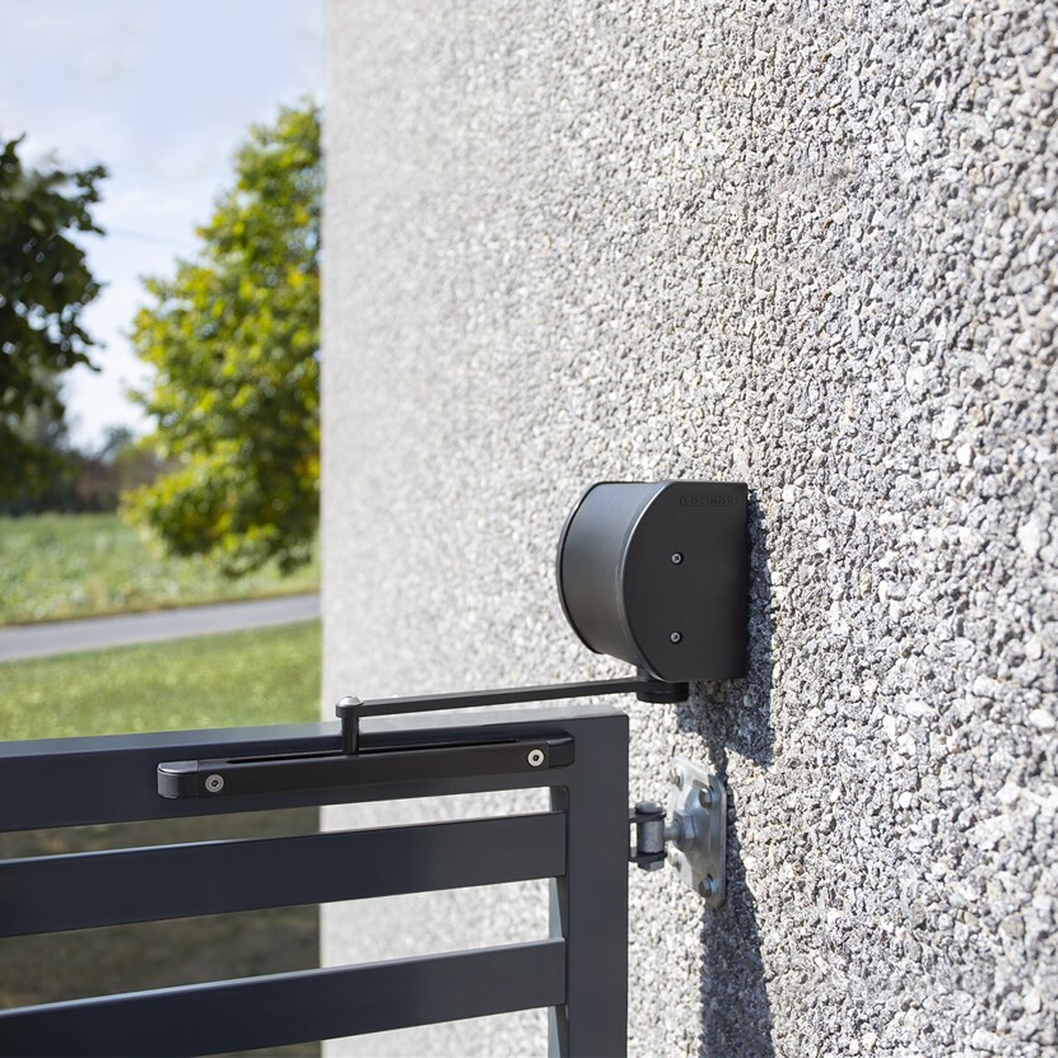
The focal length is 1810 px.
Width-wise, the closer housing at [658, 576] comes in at 0.14 m.
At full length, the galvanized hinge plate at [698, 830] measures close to 0.11 m.
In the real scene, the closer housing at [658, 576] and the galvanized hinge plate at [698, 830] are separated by 0.21 m, point to point.
